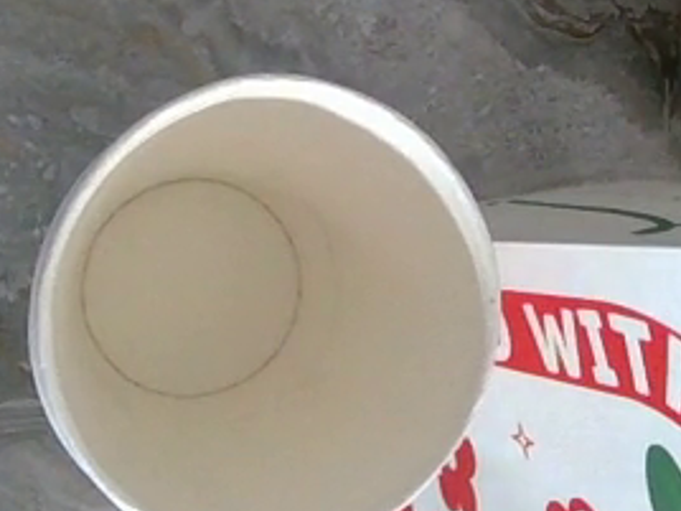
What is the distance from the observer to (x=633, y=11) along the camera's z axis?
1.287 ft

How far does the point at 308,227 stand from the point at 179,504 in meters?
0.10

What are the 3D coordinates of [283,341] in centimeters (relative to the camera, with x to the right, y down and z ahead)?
(-1.6, 2.4, 29.4)

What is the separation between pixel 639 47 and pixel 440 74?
0.295 ft

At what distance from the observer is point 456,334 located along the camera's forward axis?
0.21 metres

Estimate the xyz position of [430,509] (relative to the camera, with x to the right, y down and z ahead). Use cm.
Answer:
(2.8, 7.7, 31.1)

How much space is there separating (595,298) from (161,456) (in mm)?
92

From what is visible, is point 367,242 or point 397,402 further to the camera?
point 367,242

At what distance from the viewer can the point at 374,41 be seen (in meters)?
0.36

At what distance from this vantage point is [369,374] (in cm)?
23.9

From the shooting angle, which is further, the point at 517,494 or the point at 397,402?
the point at 517,494

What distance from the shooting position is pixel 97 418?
187 mm

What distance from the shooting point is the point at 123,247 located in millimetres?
281

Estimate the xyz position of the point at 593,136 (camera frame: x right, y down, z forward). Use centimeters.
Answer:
(10.1, -4.8, 38.9)

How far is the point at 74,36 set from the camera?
0.33m

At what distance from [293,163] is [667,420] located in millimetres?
108

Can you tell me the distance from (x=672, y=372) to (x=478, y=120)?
20.8 cm

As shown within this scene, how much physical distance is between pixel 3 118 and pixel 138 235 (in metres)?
0.08

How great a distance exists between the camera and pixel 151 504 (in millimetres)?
184

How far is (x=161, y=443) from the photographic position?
0.705 ft
